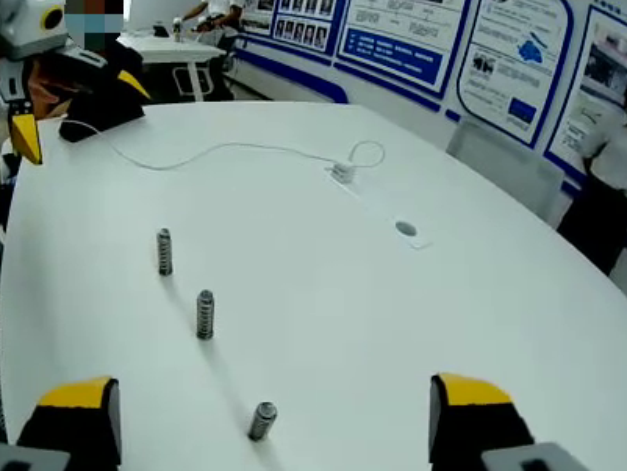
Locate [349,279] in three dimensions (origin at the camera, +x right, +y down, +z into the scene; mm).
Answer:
(46, 55, 414)

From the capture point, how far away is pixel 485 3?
5.109 feet

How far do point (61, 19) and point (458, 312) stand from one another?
0.576 metres

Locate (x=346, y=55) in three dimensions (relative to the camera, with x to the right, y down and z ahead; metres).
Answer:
(0.330, -1.599, 2.643)

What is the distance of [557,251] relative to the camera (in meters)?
0.683

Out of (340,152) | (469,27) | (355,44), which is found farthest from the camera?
(355,44)

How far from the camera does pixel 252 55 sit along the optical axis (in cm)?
377.6

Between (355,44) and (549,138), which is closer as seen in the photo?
(549,138)

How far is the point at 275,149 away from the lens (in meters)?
0.697

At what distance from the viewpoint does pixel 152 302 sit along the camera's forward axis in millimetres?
306

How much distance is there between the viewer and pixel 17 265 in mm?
273

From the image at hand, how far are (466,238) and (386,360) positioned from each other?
1.180ft

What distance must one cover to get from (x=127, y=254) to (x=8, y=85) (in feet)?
0.785

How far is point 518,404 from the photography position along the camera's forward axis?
30.2 centimetres

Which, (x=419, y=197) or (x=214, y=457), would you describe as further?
(x=419, y=197)

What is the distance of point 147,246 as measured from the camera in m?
0.368

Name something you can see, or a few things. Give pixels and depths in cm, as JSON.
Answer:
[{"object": "blue-trimmed poster wall", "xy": [474, 13], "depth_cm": 165.1}]

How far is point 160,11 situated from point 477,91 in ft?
12.915
